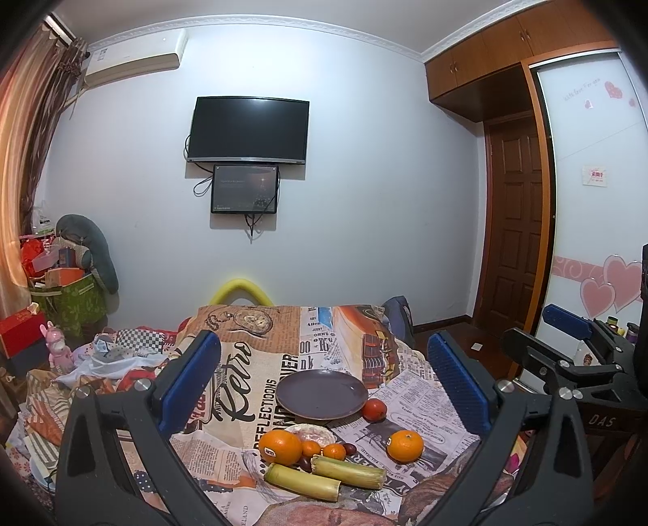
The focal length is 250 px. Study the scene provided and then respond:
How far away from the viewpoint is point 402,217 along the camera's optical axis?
5.800 ft

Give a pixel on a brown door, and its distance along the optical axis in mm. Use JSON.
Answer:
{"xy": [514, 226], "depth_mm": 1663}

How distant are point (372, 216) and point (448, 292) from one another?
1062 millimetres

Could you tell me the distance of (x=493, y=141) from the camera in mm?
1748

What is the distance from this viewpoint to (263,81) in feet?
4.28

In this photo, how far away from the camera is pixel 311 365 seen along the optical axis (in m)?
0.61

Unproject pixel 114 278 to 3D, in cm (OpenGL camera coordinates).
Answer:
(-132.4, -11.2, -115.6)

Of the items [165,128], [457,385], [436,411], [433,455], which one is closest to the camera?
[457,385]

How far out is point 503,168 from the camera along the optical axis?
1.70 meters

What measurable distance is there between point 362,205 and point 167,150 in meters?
1.34

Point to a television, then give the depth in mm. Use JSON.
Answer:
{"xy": [249, 129], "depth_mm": 1288}

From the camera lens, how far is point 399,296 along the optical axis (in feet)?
5.65

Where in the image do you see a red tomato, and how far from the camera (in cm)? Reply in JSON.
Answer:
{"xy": [374, 409], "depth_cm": 40.7}

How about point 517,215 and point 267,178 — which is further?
point 517,215

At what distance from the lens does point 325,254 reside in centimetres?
163.4

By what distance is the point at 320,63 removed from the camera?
1380 millimetres

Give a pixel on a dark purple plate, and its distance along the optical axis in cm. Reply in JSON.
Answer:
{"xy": [322, 393], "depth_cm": 49.0}

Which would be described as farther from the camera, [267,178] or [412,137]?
[412,137]

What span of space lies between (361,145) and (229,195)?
36.90 inches

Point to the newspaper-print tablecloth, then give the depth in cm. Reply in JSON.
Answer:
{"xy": [251, 372], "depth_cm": 54.0}

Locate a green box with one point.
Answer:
[71, 302]

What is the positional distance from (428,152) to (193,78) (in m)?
1.85

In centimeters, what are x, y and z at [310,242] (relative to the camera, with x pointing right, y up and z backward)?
(-9.3, 11.7, -159.0)
